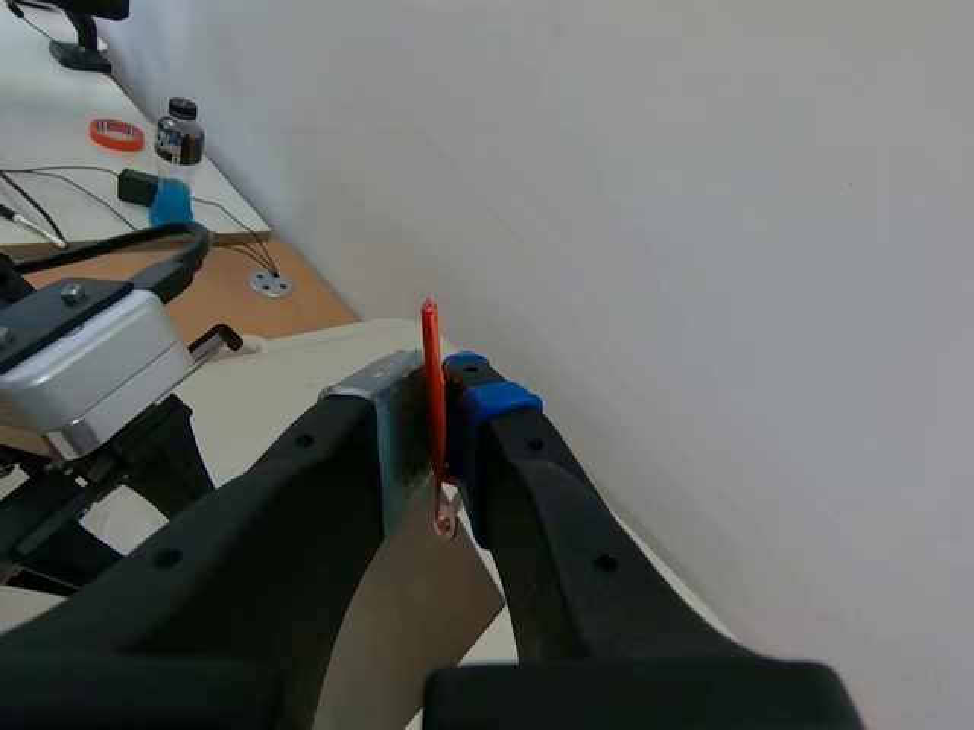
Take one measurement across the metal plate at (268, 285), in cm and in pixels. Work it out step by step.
Physical span: about 7.4 cm
Edge pixels: (248, 279), (293, 289)
Span in pixels = sqrt((293 - 248)^2 + (289 - 279)^2) = 46 px
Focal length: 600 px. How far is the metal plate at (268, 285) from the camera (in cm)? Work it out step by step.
Distance from the camera = focal length * physical span / span in pixels = 600 * 7.4 / 46 = 96.5 cm
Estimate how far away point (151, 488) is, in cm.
21.8
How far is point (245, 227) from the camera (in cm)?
109.8
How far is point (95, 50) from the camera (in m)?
1.330
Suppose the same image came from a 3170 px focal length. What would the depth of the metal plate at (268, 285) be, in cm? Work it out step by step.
Distance from the camera = focal length * physical span / span in pixels = 3170 * 7.4 / 46 = 510.0 cm
